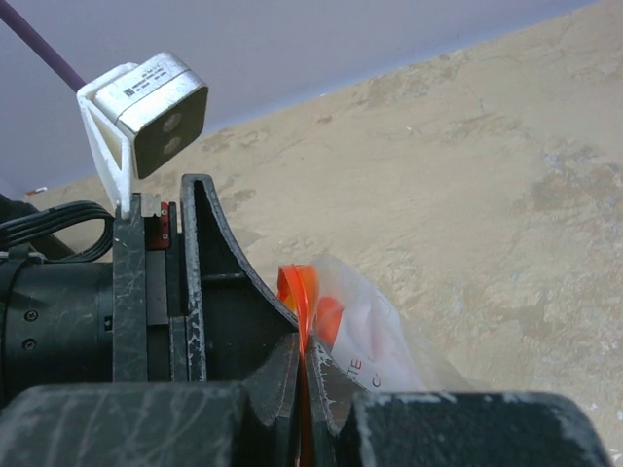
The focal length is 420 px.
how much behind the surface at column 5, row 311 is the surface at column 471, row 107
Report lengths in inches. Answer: 15.1 inches
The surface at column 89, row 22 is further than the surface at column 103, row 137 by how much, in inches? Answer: 17.7 inches
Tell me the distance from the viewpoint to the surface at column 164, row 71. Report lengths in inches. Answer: 7.0 inches
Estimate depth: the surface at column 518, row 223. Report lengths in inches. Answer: 15.5 inches
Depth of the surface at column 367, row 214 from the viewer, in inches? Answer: 18.7 inches
